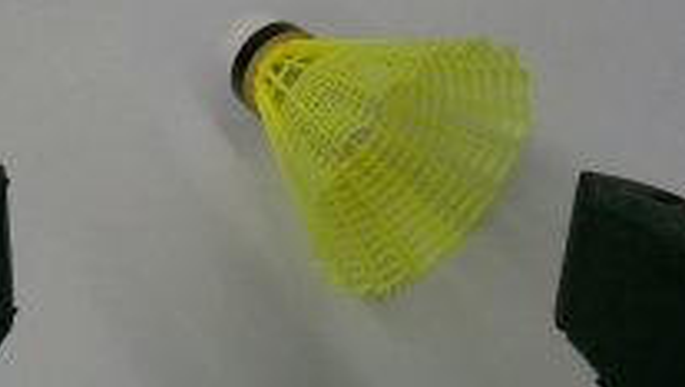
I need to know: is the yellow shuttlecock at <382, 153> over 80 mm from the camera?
Yes.
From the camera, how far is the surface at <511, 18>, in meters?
0.23
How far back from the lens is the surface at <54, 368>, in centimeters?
17
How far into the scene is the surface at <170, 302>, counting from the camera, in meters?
0.18
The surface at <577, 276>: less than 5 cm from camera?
No.
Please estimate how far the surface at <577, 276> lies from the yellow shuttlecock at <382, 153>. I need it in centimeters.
11
